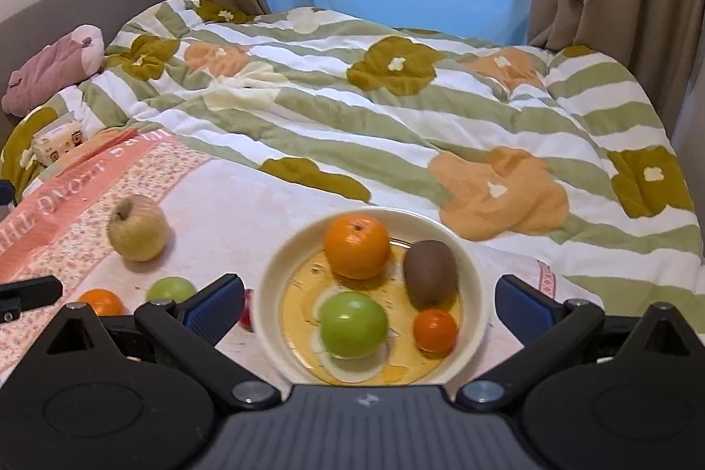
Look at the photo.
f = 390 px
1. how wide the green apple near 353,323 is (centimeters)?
5.3 centimeters
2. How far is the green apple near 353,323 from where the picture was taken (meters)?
0.277 meters
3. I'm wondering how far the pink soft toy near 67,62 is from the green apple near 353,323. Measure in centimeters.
121.3 centimeters
